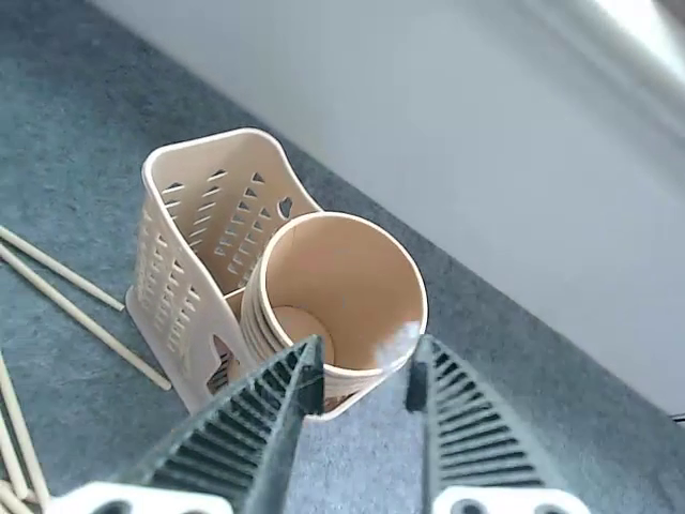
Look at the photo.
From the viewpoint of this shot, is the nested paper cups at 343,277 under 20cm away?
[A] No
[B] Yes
[A] No
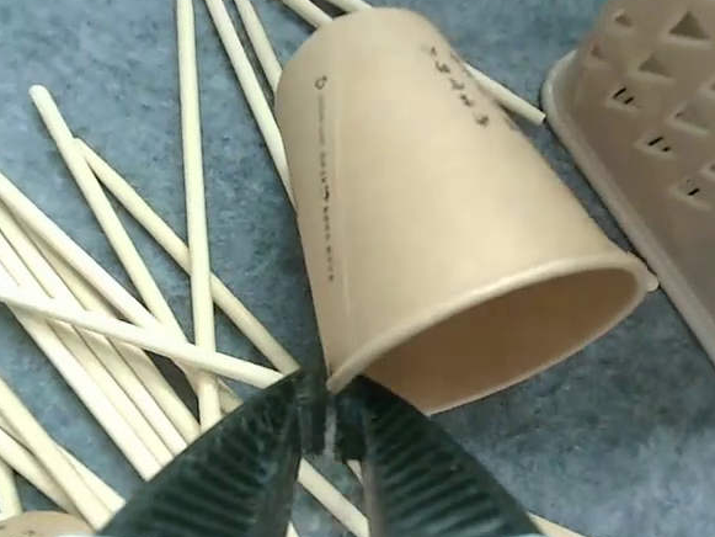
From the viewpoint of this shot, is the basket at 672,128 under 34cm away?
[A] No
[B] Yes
[B] Yes
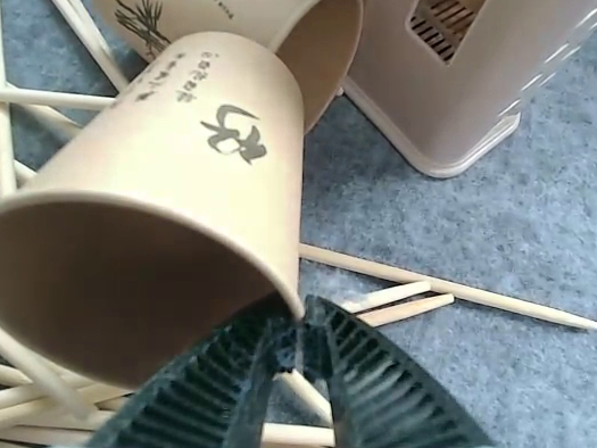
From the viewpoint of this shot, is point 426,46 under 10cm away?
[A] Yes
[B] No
[B] No
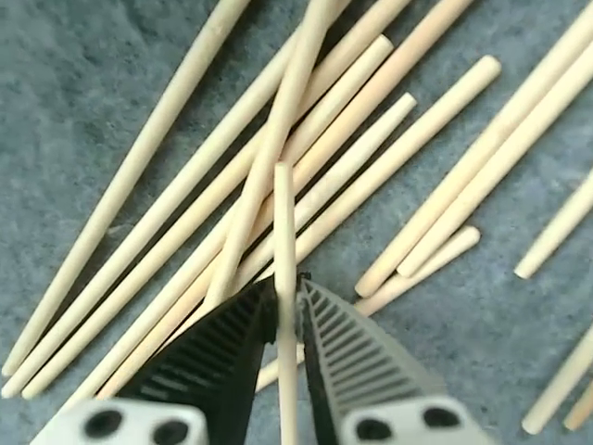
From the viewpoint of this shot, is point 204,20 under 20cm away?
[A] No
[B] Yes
[B] Yes
